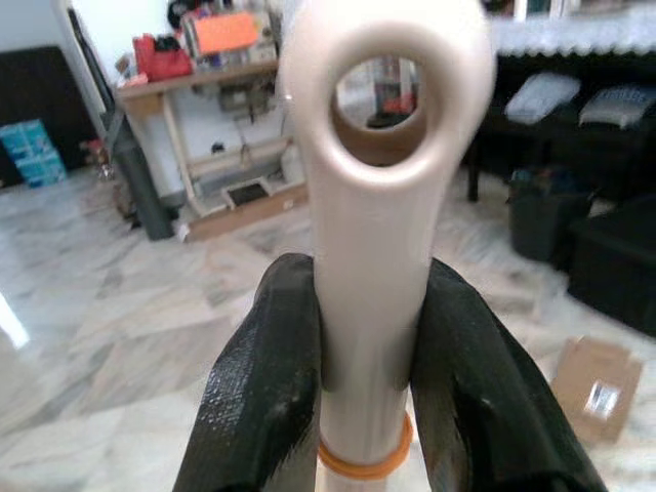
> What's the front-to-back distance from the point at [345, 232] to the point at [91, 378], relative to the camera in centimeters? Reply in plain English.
About 116.0cm.
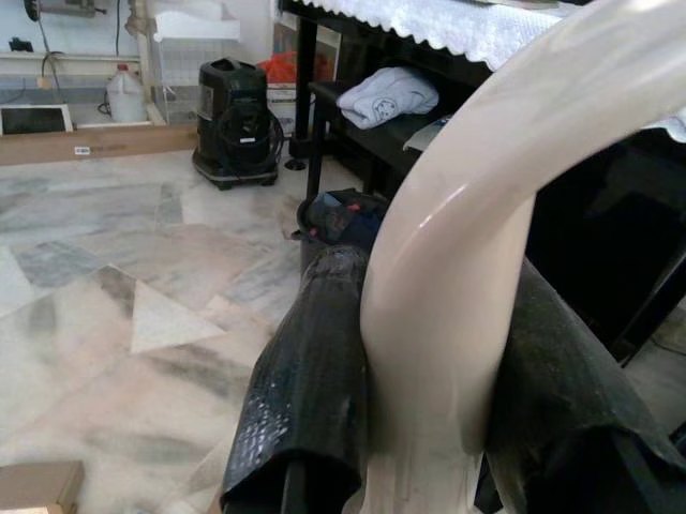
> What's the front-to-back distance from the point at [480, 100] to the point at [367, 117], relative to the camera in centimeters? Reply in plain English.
About 101.1cm.
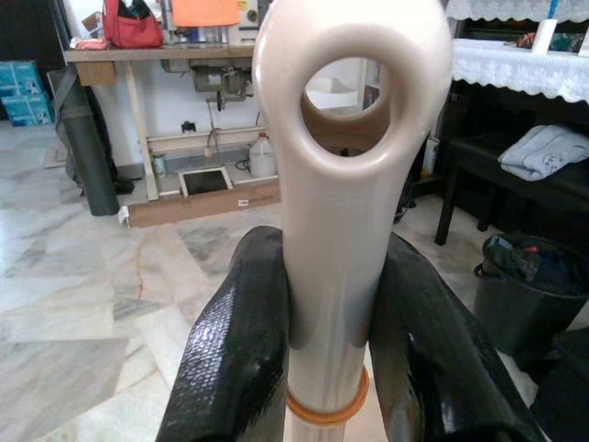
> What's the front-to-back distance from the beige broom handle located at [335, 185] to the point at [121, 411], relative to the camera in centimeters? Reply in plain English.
About 83.9cm.
